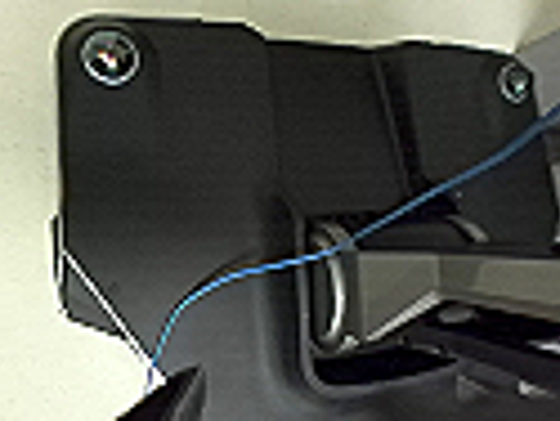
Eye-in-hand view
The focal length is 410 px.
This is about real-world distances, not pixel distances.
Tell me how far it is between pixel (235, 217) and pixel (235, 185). 3 centimeters
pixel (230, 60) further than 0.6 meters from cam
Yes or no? No
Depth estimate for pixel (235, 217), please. 42 centimeters
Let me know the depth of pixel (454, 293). 28 centimeters
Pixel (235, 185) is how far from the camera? 42 centimeters
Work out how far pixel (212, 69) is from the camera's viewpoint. 44 centimeters
